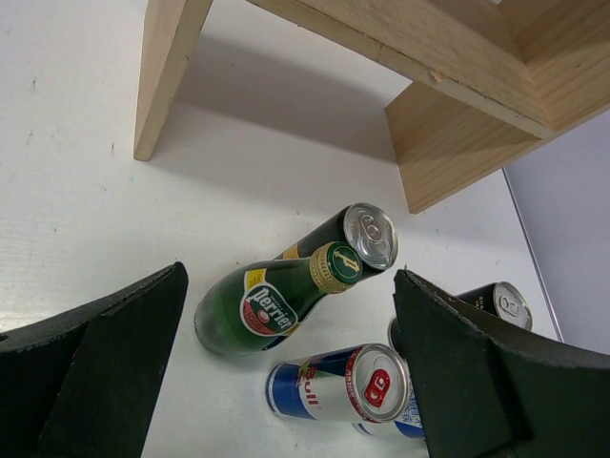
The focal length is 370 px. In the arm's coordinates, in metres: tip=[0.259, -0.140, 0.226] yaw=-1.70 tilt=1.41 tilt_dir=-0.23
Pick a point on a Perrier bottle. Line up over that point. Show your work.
Perrier bottle: pixel (257, 305)
Where the gripper would land: (156, 355)
Error right in the picture ≈ 0.034 m
Error up in the picture ≈ 0.020 m
Picture right, in the arm's axes = (cos(yaw), sin(yaw)) = (cos(-1.70), sin(-1.70)) = (-0.129, -0.992)
Picture up, in the arm's axes = (-sin(yaw), cos(yaw)) = (0.992, -0.129)
Move = error right * picture right + error up * picture up = 0.034 * (-0.129, -0.992) + 0.020 * (0.992, -0.129) = (0.015, -0.036) m
Target = tip + move = (0.259, -0.140) + (0.015, -0.036) = (0.274, -0.176) m
Distance to move = sqrt(0.015^2 + (-0.036)^2) = 0.039 m
Already lined up (within 0.02 m)? 0.039 >= 0.02, so no
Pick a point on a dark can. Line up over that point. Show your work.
Dark can: pixel (500, 300)
Where the gripper would land: (156, 355)
Error right in the picture ≈ 0.263 m
Error up in the picture ≈ 0.056 m
Picture right, in the arm's axes = (cos(yaw), sin(yaw)) = (cos(-1.70), sin(-1.70)) = (-0.129, -0.992)
Picture up, in the arm's axes = (-sin(yaw), cos(yaw)) = (0.992, -0.129)
Move = error right * picture right + error up * picture up = 0.263 * (-0.129, -0.992) + 0.056 * (0.992, -0.129) = (0.022, -0.268) m
Target = tip + move = (0.259, -0.140) + (0.022, -0.268) = (0.281, -0.408) m
Distance to move = sqrt(0.022^2 + (-0.268)^2) = 0.269 m
Already lined up (within 0.02 m)? 0.269 >= 0.02, so no
